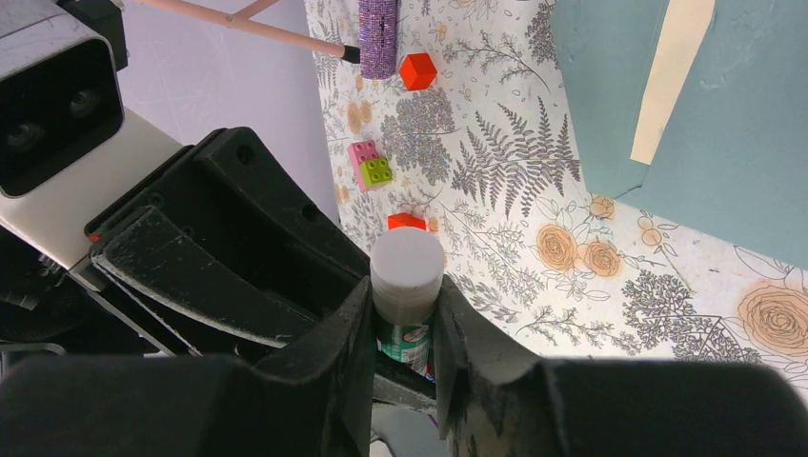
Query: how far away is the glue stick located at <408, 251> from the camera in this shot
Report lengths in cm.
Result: 10.9
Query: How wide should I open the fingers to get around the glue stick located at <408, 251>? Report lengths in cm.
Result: 1.7
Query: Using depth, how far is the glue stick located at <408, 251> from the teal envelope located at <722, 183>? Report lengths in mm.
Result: 209
